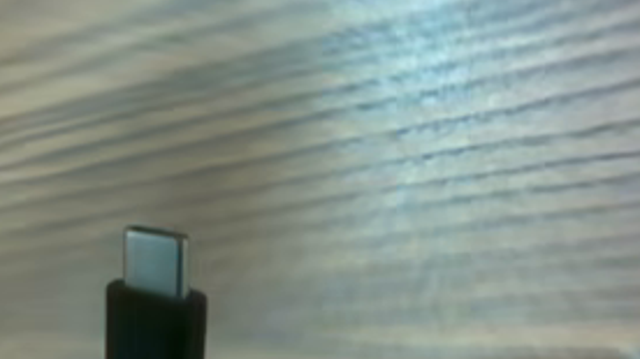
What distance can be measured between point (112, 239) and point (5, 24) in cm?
7.3

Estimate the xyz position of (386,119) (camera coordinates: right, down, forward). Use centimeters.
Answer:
(1.8, -1.7, 22.6)

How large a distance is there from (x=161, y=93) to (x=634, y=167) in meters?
0.134

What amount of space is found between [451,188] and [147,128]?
90 millimetres

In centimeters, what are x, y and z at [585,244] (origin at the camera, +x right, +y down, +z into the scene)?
(7.3, 1.9, 23.0)

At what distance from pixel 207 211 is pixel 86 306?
48 millimetres

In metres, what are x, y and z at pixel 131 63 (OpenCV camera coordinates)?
(-0.056, -0.035, 0.221)

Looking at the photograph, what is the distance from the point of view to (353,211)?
22.7 centimetres

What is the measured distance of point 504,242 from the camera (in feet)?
0.752

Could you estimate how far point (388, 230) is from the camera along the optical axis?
0.746ft

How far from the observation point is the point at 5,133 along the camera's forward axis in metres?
0.220

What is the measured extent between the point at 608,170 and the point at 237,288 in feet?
0.358

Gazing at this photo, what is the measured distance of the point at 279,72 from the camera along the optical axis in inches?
8.79

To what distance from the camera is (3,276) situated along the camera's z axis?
0.222 metres

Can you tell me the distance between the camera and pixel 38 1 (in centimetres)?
21.8

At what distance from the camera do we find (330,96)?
224 mm

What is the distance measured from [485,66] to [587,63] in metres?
0.027

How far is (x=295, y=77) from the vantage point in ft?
0.734
